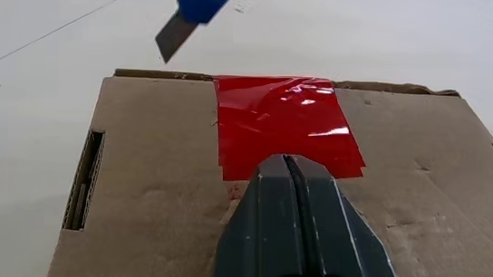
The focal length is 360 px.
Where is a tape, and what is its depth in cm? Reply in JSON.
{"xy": [285, 128], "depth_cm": 11.9}
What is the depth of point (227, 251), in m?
0.070
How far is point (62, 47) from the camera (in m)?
0.212
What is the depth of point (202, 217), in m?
0.092
